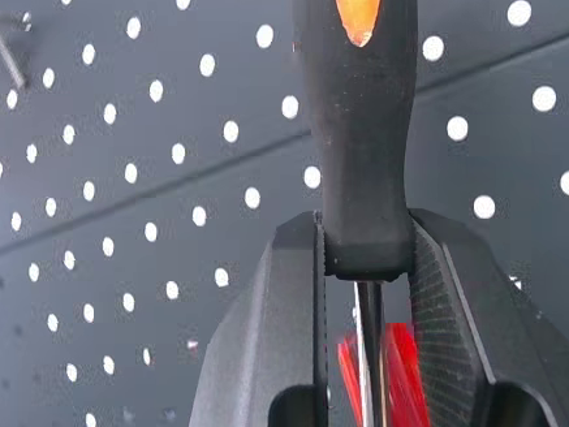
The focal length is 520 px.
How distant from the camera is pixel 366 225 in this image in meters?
0.087

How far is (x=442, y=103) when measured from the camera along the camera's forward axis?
149 mm

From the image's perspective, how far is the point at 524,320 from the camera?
0.218 feet

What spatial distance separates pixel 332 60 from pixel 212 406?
53mm

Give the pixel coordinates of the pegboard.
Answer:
[102,126]

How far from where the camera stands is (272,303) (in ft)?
0.231

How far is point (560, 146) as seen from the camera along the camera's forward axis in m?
0.136

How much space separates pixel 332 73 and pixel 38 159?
0.178 meters

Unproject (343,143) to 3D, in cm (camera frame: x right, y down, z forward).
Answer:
(1.0, -1.2, 8.5)

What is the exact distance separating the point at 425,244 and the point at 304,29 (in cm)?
4.0

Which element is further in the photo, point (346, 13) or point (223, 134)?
point (223, 134)

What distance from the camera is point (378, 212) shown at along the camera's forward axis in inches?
3.42

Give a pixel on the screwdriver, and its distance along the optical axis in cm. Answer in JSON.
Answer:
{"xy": [352, 60], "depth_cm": 8.0}

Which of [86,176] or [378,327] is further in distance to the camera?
[86,176]

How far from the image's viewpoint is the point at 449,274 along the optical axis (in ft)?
0.242

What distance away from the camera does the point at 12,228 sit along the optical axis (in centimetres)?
23.3

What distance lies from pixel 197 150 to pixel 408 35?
4.56 inches

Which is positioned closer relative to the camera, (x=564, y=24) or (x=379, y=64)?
(x=379, y=64)

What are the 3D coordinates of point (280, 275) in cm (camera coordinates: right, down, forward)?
(0.0, 0.9, 7.6)
